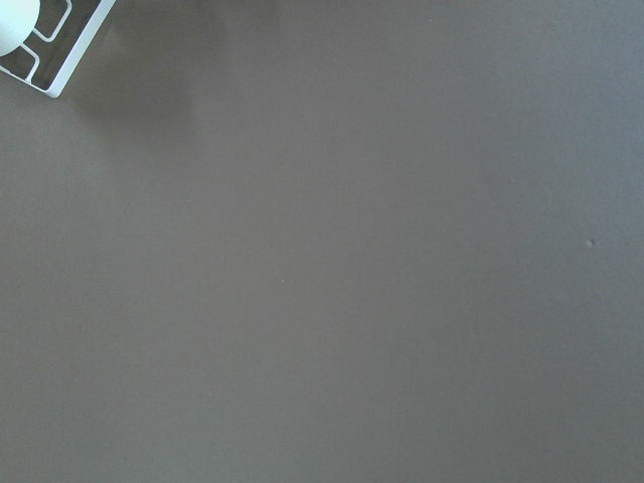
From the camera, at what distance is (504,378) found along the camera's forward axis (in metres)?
0.381

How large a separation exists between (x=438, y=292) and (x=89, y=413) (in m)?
0.318

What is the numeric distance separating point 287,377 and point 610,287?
277 millimetres

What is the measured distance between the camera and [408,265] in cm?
39.7

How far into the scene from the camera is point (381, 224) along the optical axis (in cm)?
40.3

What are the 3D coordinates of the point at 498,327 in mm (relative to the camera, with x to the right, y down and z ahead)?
(145, 69, 386)

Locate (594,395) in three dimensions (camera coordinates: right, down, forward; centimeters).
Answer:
(21.8, 12.2, 37.4)

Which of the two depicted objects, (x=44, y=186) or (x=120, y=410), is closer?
(x=120, y=410)

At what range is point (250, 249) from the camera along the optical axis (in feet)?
1.345

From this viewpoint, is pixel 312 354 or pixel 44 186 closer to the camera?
pixel 312 354

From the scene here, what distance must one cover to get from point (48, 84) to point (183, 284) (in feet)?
0.745

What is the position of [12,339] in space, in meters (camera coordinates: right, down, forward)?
(-0.278, 0.086, 0.418)

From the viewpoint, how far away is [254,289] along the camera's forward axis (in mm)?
406

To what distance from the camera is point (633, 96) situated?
1.306 feet

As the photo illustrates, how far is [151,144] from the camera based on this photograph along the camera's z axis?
42.8cm

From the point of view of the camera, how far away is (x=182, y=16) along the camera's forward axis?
440mm

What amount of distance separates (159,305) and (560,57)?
1.352 ft

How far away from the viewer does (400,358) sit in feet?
1.278

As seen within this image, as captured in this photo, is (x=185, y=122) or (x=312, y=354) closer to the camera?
(x=312, y=354)

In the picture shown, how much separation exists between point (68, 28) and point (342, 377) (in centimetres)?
40.6

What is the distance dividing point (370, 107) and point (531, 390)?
10.80 inches
